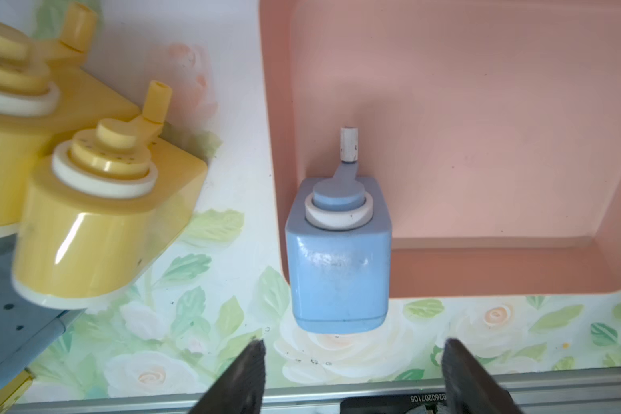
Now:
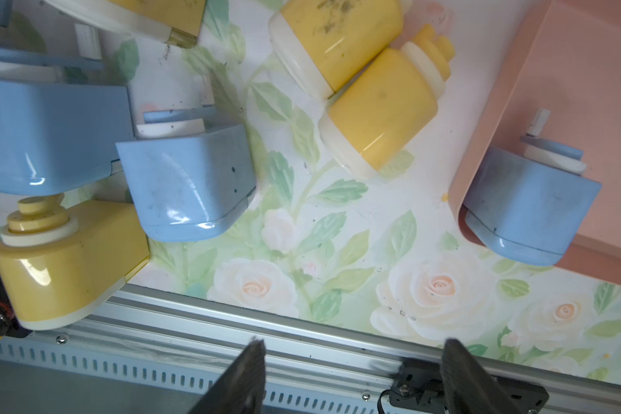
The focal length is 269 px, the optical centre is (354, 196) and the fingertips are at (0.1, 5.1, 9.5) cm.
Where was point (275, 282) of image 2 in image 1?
[167, 367]
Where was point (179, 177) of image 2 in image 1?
out of view
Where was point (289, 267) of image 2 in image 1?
[173, 350]
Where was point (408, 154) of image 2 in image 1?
[234, 212]
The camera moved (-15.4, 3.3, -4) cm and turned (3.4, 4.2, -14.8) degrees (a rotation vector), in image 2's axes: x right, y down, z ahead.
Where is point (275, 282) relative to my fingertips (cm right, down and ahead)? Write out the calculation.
Match in image 1: (167, 367)
Lens distortion: small
Without the rotation = (167, 367) rotated by (-3.4, -4.2, 14.8) degrees = (84, 339)
Parallax in x = 84 - 275 = -191 px
Pixels from centre = 84 - 354 = -270 px
Depth = (focal length * move right - pixels from centre * move ahead) / parallax = (269 * (-15.4) - (-270) * (-4)) / (-191) = (-4142.6 - 1080) / (-191) = -5222.6 / (-191) = 27.3 cm
Right of the camera: about -8.0 cm
Down from the camera: about 8.1 cm
From the fingertips = (right, down, depth) - fingertips = (-8.0, 8.1, 27.3) - (0.1, 5.1, 9.5) = (-8.1, 3.0, 17.8) cm
Would the fingertips close on that exact spot? no
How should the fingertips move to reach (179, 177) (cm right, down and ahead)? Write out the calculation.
Match in image 1: out of view, so can't triangulate
Estimated depth: about 16.0 cm
Right of the camera = (x - centre x) * depth / focal length = (179 - 354) * 16.0 / 269 = -10.4 cm
Down from the camera = (y - centre y) * depth / focal length = (177 - 196) * 16.0 / 269 = -1.1 cm
From the fingertips = (right, down, depth) - fingertips = (-10.4, -1.1, 16.0) - (0.1, 5.1, 9.5) = (-10.5, -6.2, 6.5) cm
Would the fingertips close on that exact spot? no
